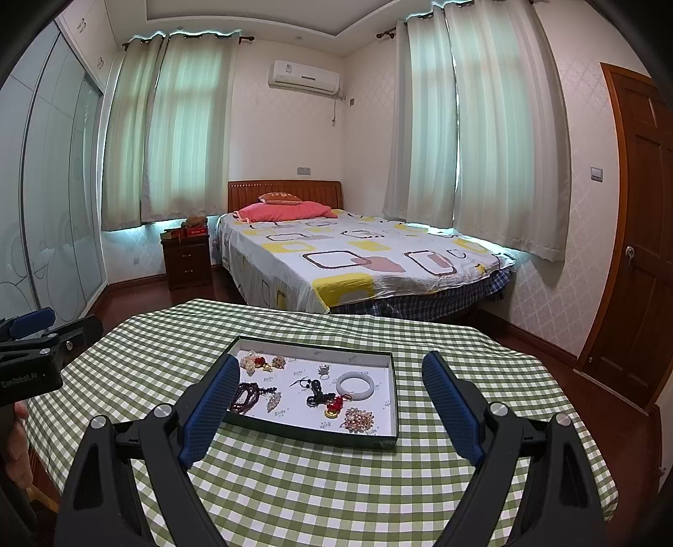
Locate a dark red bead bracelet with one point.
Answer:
(246, 398)

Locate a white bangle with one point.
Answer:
(356,385)

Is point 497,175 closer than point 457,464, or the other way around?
point 457,464

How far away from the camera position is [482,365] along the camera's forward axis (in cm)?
48.9

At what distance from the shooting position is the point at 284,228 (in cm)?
175.9

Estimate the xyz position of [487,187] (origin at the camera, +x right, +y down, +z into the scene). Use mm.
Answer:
(1058, -681, 1390)

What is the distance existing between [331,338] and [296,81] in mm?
2919

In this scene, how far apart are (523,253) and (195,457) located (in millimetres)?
1850

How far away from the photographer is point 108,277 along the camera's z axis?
1946 millimetres

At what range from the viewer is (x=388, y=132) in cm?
216.4

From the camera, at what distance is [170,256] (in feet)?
6.452

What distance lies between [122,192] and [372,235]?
2.281 metres

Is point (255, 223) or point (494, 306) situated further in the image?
point (255, 223)

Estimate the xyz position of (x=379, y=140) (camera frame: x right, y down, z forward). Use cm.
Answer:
(50.9, -151.8, 229.0)

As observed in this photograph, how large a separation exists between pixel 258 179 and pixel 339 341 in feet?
8.156

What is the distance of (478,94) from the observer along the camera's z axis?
1203 millimetres

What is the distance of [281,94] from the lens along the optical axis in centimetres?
226.6

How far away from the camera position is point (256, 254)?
1.218m

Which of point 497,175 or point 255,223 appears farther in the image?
point 255,223
